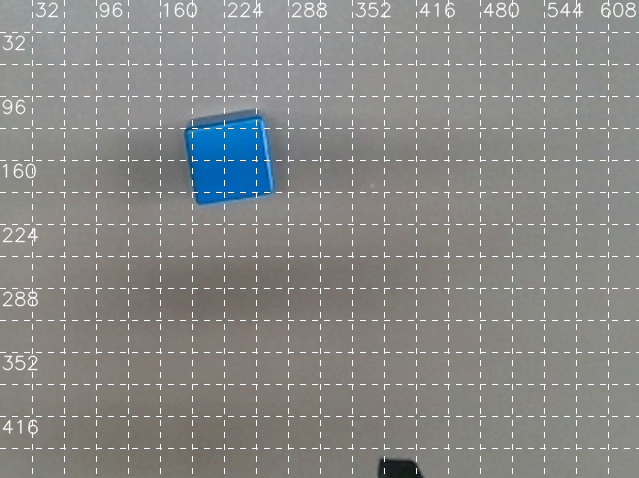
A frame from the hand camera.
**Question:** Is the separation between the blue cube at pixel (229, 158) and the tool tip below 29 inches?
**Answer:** yes

